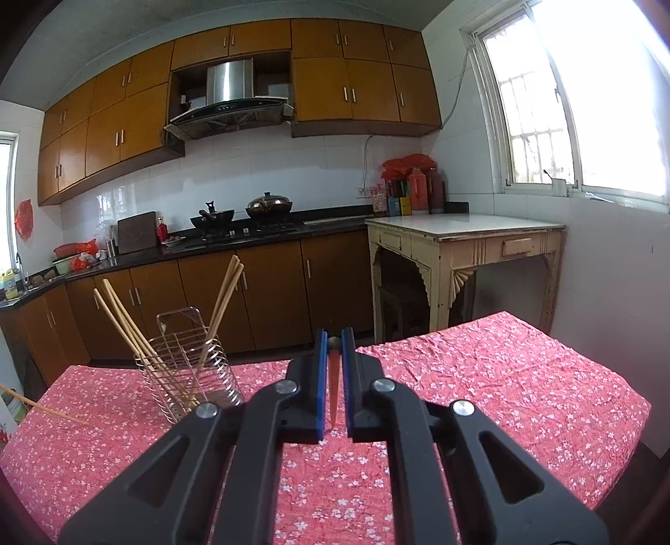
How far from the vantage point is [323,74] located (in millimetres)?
1379

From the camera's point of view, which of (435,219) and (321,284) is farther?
(321,284)

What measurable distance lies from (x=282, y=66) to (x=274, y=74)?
12.0 cm

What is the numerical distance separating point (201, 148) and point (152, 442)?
2038 millimetres

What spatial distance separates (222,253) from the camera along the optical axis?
1.37m

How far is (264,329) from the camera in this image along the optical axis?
154.0cm

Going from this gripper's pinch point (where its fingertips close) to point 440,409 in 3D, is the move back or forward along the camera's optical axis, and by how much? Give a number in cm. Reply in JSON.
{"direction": "back", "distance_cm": 5.8}

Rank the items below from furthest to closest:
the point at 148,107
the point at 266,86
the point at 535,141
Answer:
the point at 266,86 > the point at 148,107 > the point at 535,141

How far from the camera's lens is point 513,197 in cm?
117.8

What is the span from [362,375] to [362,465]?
0.822 feet

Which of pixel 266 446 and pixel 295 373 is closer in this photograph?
pixel 266 446

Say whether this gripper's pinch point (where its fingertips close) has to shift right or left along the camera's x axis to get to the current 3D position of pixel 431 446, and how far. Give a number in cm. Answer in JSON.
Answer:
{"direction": "right", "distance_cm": 2.4}

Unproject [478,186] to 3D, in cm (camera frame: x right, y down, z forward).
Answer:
(95.8, -57.9, 146.1)

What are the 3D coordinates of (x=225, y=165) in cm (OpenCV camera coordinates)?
(-84.7, -83.6, 174.4)

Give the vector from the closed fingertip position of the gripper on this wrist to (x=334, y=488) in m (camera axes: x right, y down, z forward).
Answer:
(-0.001, 0.206, 0.087)

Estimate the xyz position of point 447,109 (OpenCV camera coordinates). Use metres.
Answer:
(0.847, -1.237, 1.518)

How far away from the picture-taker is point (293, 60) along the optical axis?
131.0 cm

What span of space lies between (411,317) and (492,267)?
766 mm

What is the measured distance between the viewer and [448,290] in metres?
0.79

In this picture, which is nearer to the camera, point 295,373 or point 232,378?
point 295,373

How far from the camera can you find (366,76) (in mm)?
1435

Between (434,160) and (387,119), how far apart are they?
57.5cm

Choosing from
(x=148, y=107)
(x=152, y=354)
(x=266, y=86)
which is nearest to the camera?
(x=152, y=354)

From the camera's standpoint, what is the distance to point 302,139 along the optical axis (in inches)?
71.70

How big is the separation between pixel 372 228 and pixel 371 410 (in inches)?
52.68

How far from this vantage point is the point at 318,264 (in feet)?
4.92

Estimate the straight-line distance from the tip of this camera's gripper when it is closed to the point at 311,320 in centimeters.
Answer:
148.7
